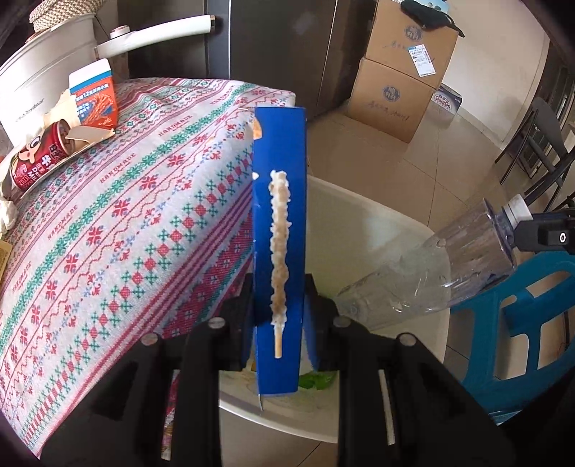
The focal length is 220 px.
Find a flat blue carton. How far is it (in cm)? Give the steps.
Pixel: (279, 230)
Endpoints: (254, 251), (304, 251)
Span in the image = 304 - 254 = 50 px
Actual span: about 2.2 cm
Distance = focal length * actual span / span in the image = 220 * 2.2 / 50 = 9.7 cm
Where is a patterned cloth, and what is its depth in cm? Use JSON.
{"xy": [126, 223], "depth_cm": 11.9}
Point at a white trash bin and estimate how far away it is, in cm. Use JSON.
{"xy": [363, 223], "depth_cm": 22.9}
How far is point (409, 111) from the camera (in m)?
0.702
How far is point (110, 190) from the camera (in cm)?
13.5
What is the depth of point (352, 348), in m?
0.062
